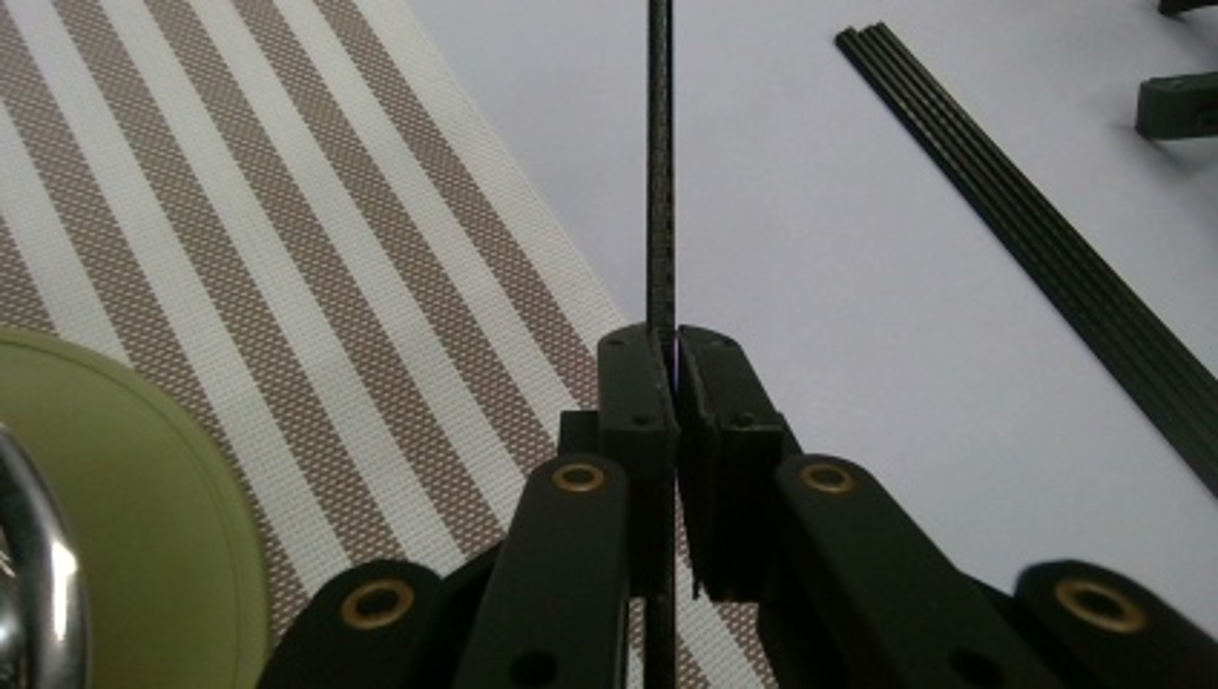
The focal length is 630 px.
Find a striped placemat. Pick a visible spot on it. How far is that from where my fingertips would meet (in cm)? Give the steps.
Where the fingertips would meet: pixel (662, 386), depth ≈ 11.4 cm
Striped placemat: pixel (280, 236), depth ≈ 17.4 cm
Forward = object depth − fingertip depth = 17.4 − 11.4 = 6.0 cm
Right of the fingertips ≈ -10.2 cm
Down from the fingertips ≈ -3.8 cm
Straight-line distance = √(forward² + right² + down²) = √(6.0² + (-10.2)² + (-3.8)²) = 12.4 cm
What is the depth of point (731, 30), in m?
0.232
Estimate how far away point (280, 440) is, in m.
0.155
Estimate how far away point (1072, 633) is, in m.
0.052
